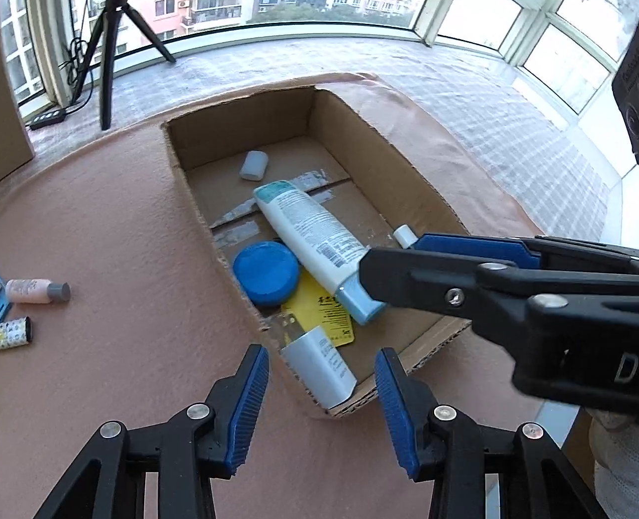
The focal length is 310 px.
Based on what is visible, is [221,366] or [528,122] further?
[528,122]

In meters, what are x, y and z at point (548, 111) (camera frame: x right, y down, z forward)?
(0.812, -0.544, 0.770)

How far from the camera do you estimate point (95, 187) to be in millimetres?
243

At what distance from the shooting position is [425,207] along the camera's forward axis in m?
0.246

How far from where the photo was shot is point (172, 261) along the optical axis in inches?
8.88

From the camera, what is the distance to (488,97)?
0.588 metres

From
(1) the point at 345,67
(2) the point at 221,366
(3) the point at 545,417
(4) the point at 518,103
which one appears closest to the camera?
(2) the point at 221,366

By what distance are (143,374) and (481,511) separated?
8.35 inches

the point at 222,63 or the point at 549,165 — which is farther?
the point at 549,165

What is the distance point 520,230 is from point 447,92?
35.1cm

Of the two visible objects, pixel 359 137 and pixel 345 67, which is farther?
pixel 345 67

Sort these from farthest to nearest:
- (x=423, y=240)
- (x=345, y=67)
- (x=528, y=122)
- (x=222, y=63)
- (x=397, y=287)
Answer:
(x=528, y=122), (x=345, y=67), (x=222, y=63), (x=423, y=240), (x=397, y=287)

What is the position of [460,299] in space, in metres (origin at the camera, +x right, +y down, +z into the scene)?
(0.040, 0.011, 0.080)

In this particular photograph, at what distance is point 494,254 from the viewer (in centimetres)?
11.7

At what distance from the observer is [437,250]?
0.441 feet

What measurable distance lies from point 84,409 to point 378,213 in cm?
30.5

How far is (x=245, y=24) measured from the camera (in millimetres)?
450

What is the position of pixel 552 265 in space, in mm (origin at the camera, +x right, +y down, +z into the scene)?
(101, 1, 105)

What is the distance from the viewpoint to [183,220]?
24.6 centimetres

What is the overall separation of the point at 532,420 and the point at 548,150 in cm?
63.1

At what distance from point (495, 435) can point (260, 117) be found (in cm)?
30.2

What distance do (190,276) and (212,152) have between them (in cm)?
12.5

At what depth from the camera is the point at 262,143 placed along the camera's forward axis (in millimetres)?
300
